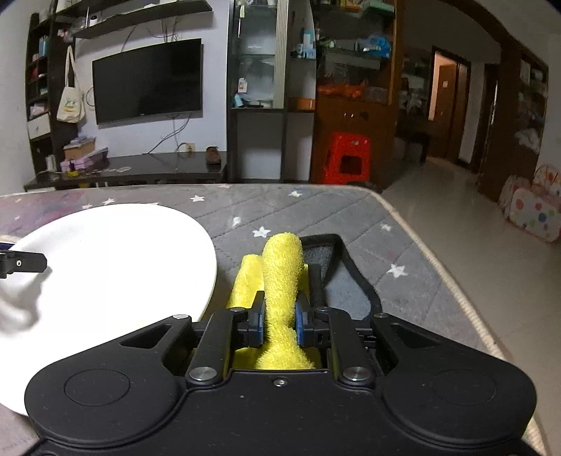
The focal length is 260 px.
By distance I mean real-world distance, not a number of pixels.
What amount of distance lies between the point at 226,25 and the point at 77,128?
1.711 metres

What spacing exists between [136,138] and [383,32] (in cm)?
253.0

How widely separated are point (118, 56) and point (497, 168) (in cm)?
444.0

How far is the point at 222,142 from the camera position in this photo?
2.143 metres

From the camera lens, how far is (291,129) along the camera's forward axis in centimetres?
204.6

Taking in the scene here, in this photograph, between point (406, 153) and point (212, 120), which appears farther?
point (406, 153)

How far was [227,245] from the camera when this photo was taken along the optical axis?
0.804 feet

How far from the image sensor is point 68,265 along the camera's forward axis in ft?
0.635

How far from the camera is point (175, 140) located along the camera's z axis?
210.0 cm

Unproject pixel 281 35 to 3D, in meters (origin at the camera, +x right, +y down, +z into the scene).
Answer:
(0.009, -1.320, 1.385)

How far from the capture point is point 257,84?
1620mm

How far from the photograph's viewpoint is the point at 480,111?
3087 mm

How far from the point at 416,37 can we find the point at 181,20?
3.712 metres

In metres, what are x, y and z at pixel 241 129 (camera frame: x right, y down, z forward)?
(-0.322, -0.865, 2.052)

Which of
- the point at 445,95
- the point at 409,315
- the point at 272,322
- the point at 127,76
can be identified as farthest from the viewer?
the point at 445,95

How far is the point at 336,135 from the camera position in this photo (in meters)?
1.903

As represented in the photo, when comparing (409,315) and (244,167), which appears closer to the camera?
(409,315)
